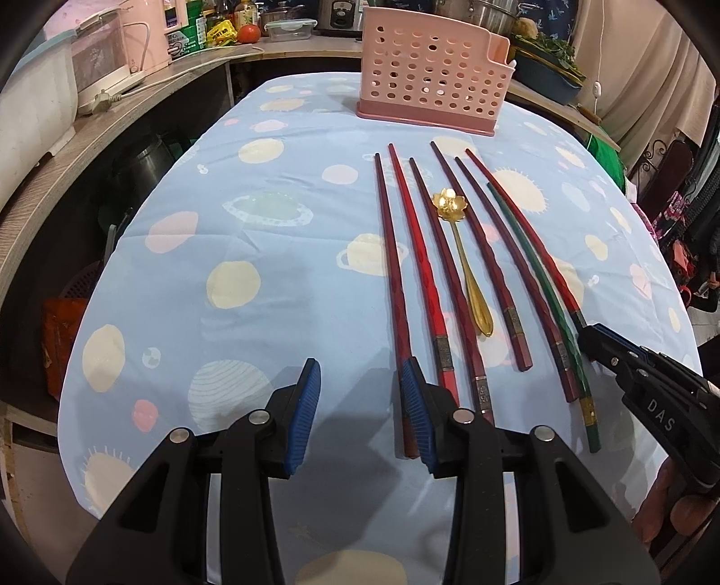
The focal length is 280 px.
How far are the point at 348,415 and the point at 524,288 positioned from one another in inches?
5.57

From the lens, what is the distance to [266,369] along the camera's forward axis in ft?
0.42

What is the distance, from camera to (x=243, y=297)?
0.15 metres

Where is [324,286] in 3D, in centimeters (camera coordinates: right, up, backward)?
(-2.1, 0.3, -15.7)

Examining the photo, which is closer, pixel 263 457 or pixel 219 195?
pixel 263 457

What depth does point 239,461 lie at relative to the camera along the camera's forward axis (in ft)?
0.19

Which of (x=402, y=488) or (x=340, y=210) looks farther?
(x=340, y=210)

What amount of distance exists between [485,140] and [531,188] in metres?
0.10

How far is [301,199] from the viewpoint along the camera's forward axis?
195mm

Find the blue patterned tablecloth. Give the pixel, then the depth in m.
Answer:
[252,233], 0.175 m

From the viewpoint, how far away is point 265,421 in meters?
0.07

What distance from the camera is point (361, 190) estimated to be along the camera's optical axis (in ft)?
0.67

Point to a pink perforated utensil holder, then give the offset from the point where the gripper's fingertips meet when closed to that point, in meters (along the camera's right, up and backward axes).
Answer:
(431, 74), offset (0.080, 0.278, -0.102)

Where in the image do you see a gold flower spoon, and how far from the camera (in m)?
(478, 307), 0.155 m

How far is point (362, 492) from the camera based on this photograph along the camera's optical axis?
0.10 meters

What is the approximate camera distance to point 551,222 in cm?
21.0

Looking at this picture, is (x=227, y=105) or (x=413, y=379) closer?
(x=413, y=379)

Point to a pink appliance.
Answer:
[157,47]

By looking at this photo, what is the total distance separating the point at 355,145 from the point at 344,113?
0.298ft

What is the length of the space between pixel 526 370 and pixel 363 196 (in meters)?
0.16

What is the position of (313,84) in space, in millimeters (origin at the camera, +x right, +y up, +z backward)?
(-80, 348, -365)
